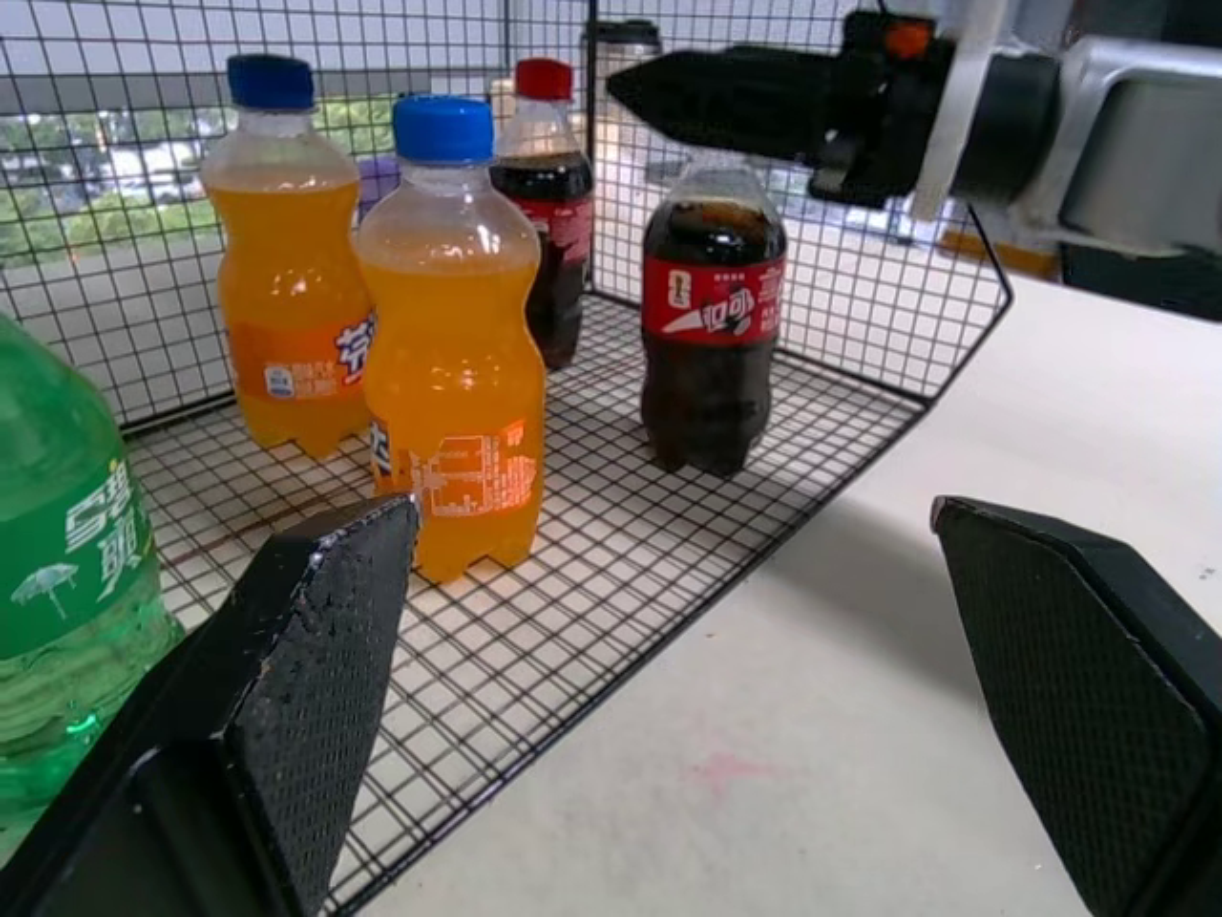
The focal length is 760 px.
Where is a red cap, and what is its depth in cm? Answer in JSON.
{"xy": [541, 77], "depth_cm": 35.9}
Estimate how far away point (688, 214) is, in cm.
29.6
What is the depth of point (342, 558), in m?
0.076
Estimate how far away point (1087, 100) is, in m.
0.216
